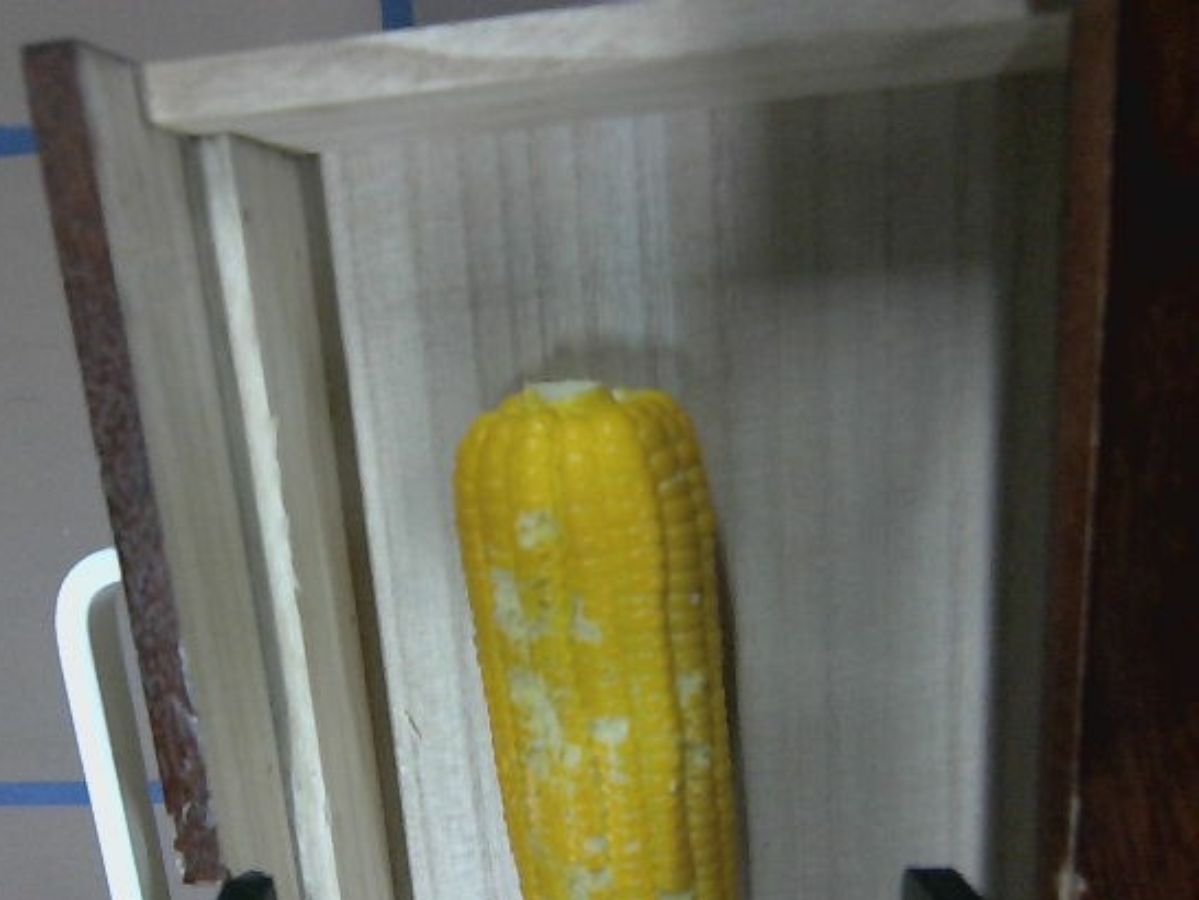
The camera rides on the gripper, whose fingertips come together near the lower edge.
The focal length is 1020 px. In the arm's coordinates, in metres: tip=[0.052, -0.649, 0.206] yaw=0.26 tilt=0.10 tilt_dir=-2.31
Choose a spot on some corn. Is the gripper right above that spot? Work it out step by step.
Corn: pixel (587, 525)
Where the gripper would land: (584, 786)
Offset right in the image ≈ 0.001 m
Offset up in the image ≈ 0.053 m
Image right, in the arm's axes = (cos(yaw), sin(yaw)) = (cos(0.26), sin(0.26)) = (0.966, 0.257)
Image up, in the arm's axes = (-sin(yaw), cos(yaw)) = (-0.257, 0.966)
Move = offset right * image right + offset up * image up = 0.001 * (0.966, 0.257) + 0.053 * (-0.257, 0.966) = (-0.013, 0.051) m
New position = tip + move = (0.052, -0.649) + (-0.013, 0.051) = (0.039, -0.598) m
Distance to move = sqrt((-0.013)^2 + 0.051^2) = 0.053 m
Lined up (within 0.02 m)? 0.053 >= 0.02, so no
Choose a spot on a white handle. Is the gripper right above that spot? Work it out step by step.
White handle: pixel (88, 631)
Where the gripper would land: (584, 786)
Offset right in the image ≈ -0.102 m
Offset up in the image ≈ 0.030 m
Image right, in the arm's axes = (cos(yaw), sin(yaw)) = (cos(0.26), sin(0.26)) = (0.966, 0.257)
Image up, in the arm's axes = (-sin(yaw), cos(yaw)) = (-0.257, 0.966)
Move = offset right * image right + offset up * image up = -0.102 * (0.966, 0.257) + 0.030 * (-0.257, 0.966) = (-0.106, 0.003) m
New position = tip + move = (0.052, -0.649) + (-0.106, 0.003) = (-0.054, -0.646) m
Distance to move = sqrt((-0.106)^2 + 0.003^2) = 0.106 m
Lined up (within 0.02 m)? 0.106 >= 0.02, so no
